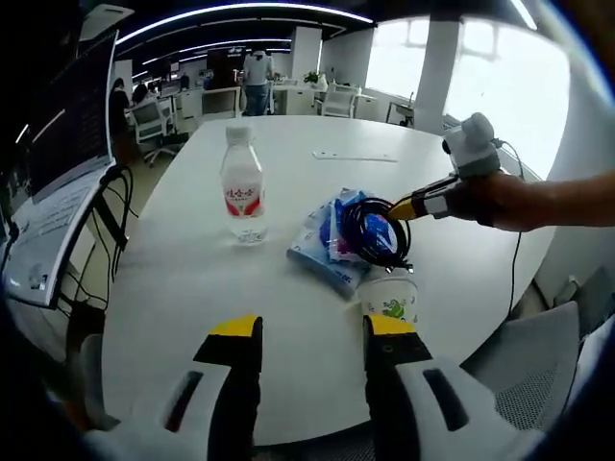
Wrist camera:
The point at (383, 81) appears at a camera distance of 321.1 centimetres.
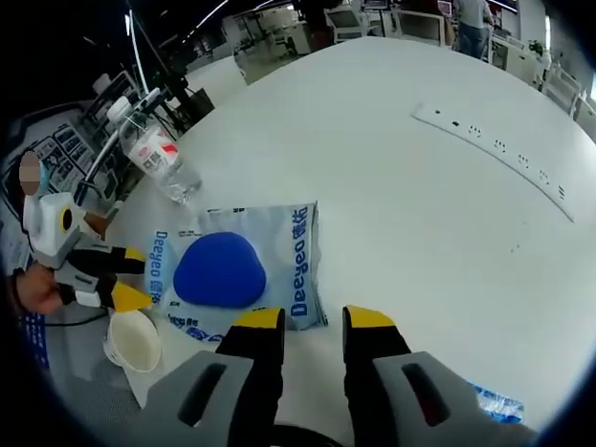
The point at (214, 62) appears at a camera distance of 137.4 centimetres.
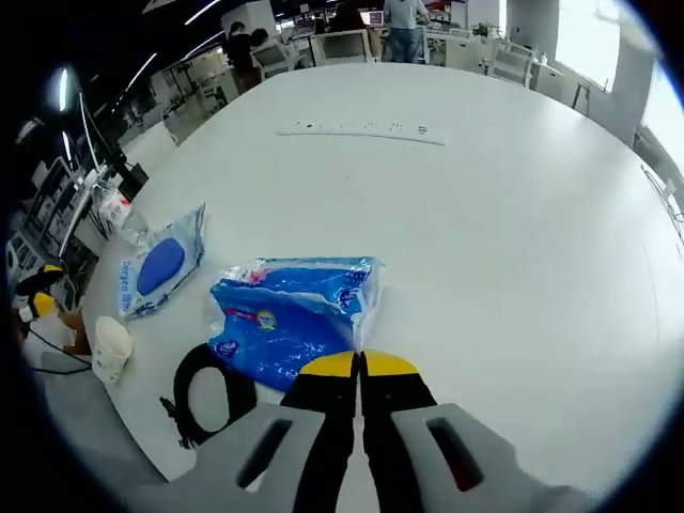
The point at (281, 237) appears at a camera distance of 23.0 centimetres.
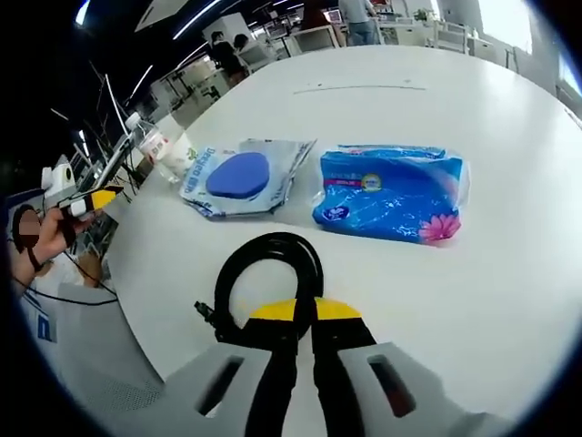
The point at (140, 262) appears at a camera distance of 24.7 centimetres.
